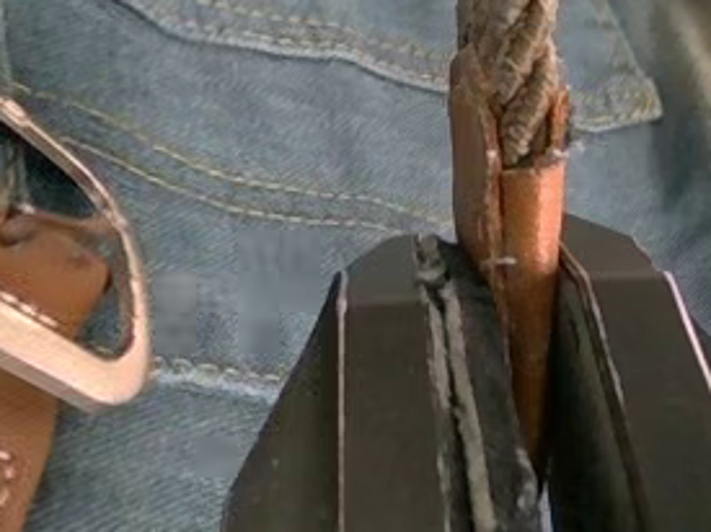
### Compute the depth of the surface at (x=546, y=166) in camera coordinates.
Roughly 77 mm from the viewpoint.

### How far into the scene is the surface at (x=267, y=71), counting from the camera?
About 212 mm from the camera.

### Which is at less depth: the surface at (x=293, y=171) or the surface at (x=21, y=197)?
The nearer one is the surface at (x=21, y=197).

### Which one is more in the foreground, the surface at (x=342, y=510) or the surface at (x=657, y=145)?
I'd say the surface at (x=342, y=510).

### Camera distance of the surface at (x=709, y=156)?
About 300 mm from the camera.

